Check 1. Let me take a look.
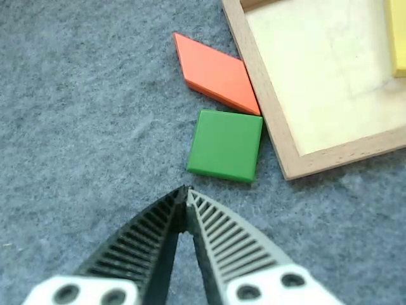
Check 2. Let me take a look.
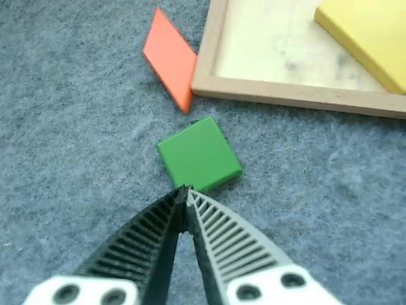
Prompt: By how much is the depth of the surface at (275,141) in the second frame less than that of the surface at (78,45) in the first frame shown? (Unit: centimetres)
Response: 4 cm

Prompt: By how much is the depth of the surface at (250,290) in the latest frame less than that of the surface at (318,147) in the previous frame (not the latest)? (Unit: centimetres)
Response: 8 cm

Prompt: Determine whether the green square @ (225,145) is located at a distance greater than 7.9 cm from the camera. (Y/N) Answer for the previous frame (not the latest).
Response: Y

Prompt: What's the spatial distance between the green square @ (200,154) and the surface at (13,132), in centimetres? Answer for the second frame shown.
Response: 13 cm

